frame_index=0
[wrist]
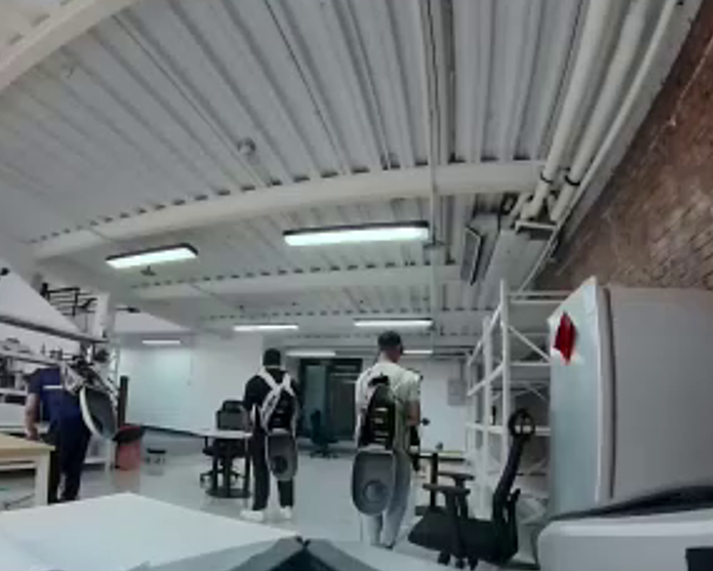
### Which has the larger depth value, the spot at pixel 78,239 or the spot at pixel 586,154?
The spot at pixel 78,239.

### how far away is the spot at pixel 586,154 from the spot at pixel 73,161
Around 3.55 meters.

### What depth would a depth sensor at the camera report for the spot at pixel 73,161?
Around 2.54 meters.

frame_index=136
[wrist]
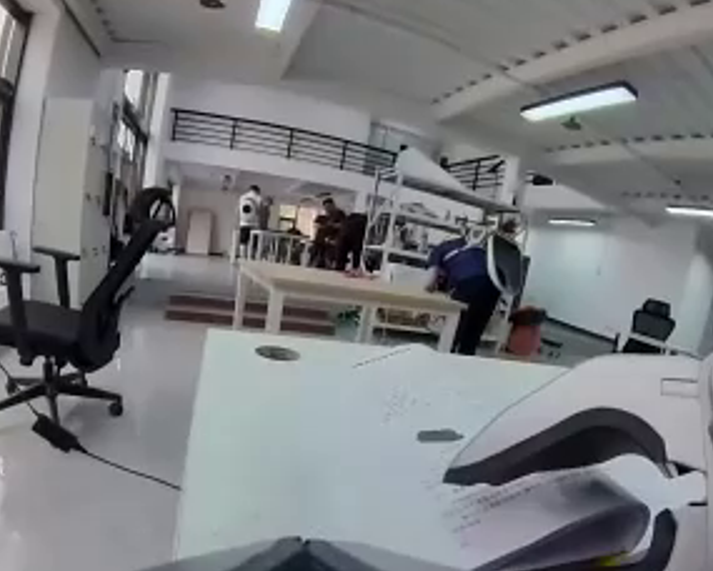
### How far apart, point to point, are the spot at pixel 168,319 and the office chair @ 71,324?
Around 2.01 meters.

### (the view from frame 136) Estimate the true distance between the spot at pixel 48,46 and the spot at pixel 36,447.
Around 2.96 meters.

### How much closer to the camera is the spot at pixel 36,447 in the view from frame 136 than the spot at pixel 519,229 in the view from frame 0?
1.85 meters.

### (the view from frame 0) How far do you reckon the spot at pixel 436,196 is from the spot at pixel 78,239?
Around 3.66 meters.

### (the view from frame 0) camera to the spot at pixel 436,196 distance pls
Around 2.89 meters.

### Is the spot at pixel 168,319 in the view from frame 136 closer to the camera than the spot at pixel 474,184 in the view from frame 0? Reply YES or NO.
NO.

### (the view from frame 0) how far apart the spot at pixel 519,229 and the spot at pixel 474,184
Around 0.56 meters.

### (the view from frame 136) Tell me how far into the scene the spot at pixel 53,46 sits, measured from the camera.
Around 2.22 meters.

